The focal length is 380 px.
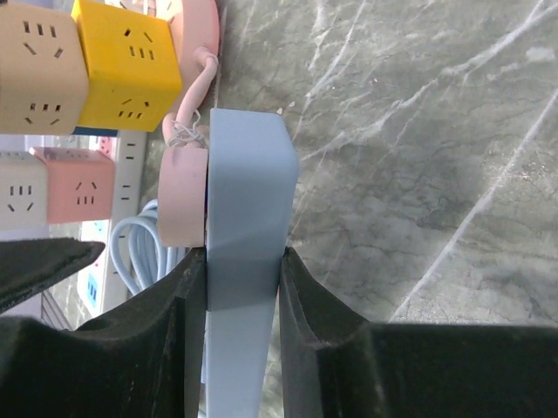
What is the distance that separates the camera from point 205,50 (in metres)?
0.256

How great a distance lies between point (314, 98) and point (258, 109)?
4.8 cm

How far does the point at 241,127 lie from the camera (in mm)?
122

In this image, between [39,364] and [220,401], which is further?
[220,401]

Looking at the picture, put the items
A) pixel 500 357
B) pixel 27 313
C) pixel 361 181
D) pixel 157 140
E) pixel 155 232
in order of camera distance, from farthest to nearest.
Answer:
pixel 27 313 > pixel 157 140 > pixel 155 232 > pixel 361 181 > pixel 500 357

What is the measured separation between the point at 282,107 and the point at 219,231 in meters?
0.133

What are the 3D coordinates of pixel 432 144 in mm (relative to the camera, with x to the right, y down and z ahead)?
(66, -28, 166)

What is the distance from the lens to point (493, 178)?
0.150 meters

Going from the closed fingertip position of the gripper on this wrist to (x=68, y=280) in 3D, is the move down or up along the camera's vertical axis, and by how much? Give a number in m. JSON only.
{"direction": "down", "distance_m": 0.099}

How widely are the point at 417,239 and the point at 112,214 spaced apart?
31.7 cm

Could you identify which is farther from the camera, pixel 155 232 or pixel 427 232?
pixel 155 232

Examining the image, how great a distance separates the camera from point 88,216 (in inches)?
14.49

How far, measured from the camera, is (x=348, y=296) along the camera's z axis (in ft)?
0.641

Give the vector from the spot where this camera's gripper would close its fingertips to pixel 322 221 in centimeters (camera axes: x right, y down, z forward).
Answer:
(3.7, -1.1, 6.3)

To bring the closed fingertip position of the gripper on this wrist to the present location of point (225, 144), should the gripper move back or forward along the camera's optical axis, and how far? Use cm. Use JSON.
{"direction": "back", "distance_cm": 3.7}

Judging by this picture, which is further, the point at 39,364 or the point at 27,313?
the point at 27,313

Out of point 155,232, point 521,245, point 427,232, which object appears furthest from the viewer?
point 155,232

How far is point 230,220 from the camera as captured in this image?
119 mm

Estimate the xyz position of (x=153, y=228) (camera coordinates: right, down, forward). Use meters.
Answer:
(-0.099, 0.015, 0.293)

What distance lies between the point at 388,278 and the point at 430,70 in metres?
0.096

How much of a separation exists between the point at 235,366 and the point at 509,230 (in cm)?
12.2

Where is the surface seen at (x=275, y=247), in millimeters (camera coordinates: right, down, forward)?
(-1, 13, 127)

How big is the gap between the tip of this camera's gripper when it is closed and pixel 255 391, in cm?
7.3

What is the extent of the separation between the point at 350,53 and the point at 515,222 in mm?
111

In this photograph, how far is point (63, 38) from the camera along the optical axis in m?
0.206

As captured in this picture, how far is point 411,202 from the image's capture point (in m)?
0.174

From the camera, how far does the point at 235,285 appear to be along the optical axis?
0.134m
